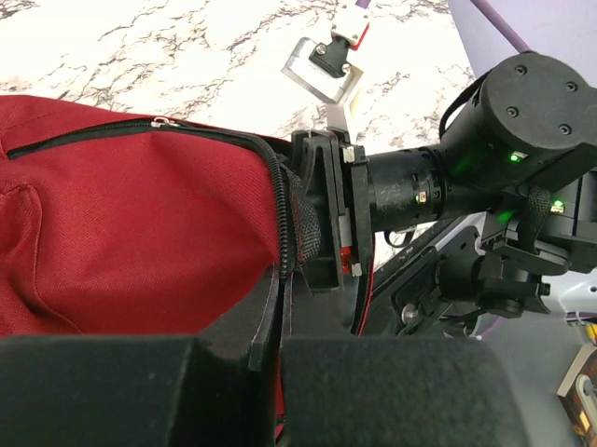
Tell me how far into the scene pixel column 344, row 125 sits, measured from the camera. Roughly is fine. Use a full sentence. The distance between the camera and pixel column 344, row 125 comes out to 23 centimeters.
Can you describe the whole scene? A black robotic arm with small green lights reaches in from the right and holds the edge of a red fabric bag with a dark zipper. The bag lies by a white marble-patterned surface, and the dark jaws of another gripper show at the bottom of the view.
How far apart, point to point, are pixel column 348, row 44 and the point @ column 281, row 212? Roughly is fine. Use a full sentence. The distance from pixel column 348, row 44 to the point @ column 281, row 212 is 13 centimeters.
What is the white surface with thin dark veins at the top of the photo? It is a marble-patterned tabletop or similar flat surface.
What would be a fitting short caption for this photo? Robot arm gripping a red zippered bag
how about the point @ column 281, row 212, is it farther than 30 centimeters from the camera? Nope
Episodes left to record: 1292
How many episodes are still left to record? There are 1292 episodes left to record.
